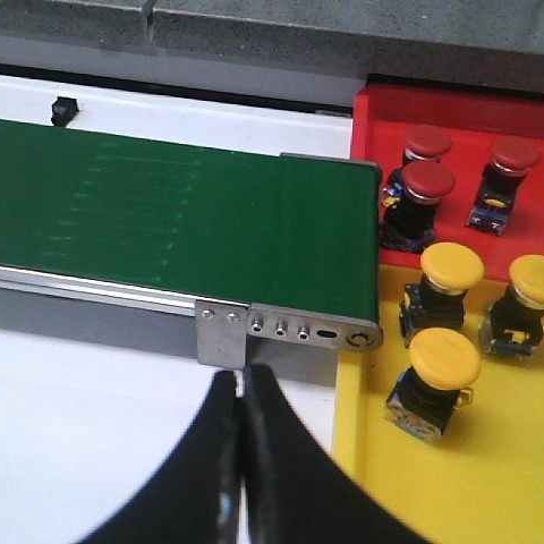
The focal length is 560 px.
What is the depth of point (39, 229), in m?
0.373
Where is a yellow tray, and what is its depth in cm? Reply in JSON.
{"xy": [512, 473], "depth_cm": 33.6}
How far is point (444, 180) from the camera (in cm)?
40.4
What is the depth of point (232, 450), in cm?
8.4
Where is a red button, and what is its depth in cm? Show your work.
Location: (427, 178)
Endpoints: (402, 179), (455, 179)
Span in the image = 455 - 402 = 53 px
Physical span ≈ 3.6 cm
Depth = focal length × physical span / span in the image = 560 × 3.6 / 53 = 38.0 cm
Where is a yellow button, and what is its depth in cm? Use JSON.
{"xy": [444, 359], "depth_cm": 30.4}
